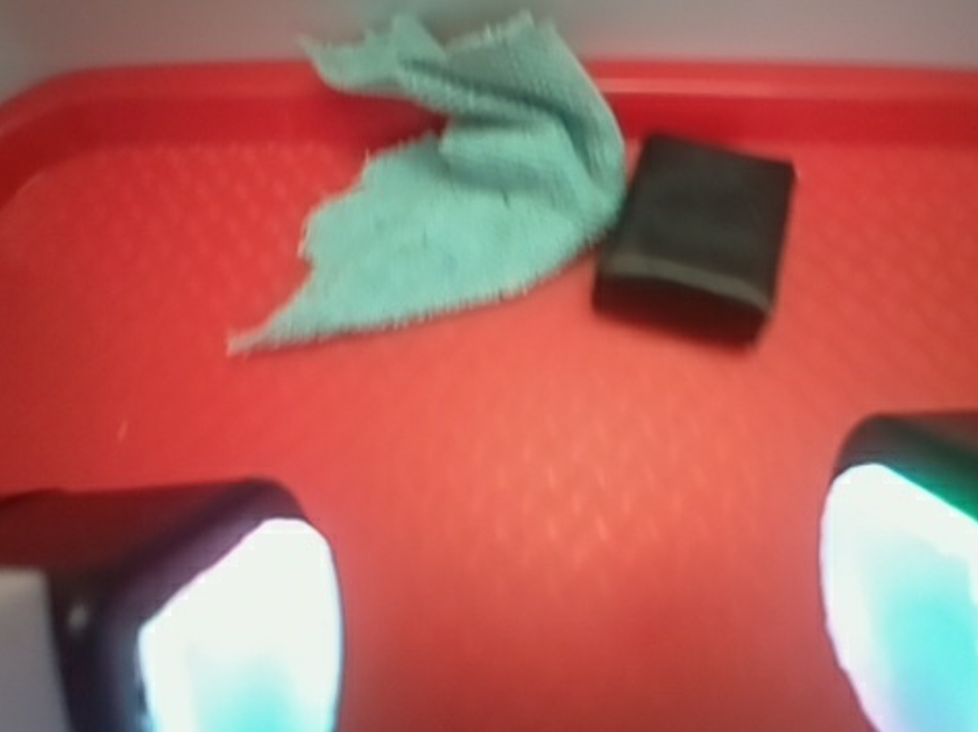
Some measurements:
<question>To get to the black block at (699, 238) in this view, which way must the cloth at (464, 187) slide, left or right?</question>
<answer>right</answer>
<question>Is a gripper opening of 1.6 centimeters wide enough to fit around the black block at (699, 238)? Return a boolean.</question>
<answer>false</answer>
